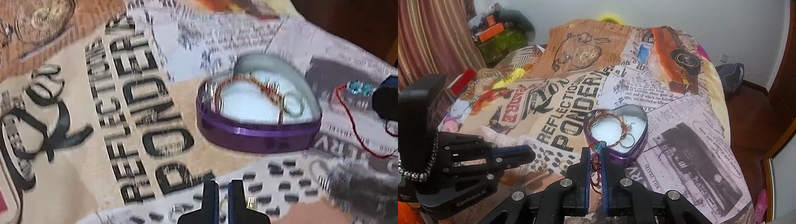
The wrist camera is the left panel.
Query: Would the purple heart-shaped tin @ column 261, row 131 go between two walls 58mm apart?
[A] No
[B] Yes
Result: [A] No
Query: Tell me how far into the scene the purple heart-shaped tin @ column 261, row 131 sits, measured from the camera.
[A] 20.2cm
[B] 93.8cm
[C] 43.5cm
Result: [A] 20.2cm
